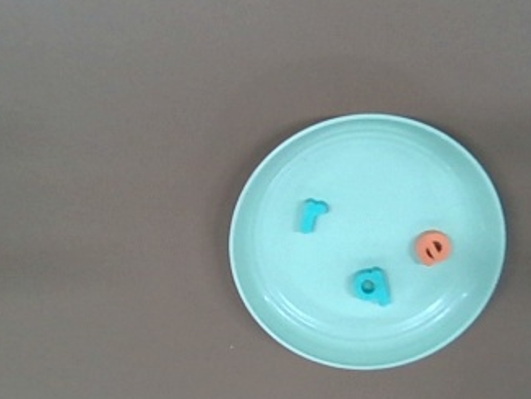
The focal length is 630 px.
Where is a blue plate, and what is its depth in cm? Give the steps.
Pixel: (394, 180)
Opposite edges: (229, 242), (504, 242)
Size in the image = 504 - 229 = 275 px
Actual size ≈ 19.8 cm
Distance = focal length · actual size / size in the image = 630 · 19.8 / 275 = 45.4 cm
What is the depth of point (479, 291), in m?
0.47
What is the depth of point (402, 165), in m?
0.45
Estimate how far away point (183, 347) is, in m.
0.53
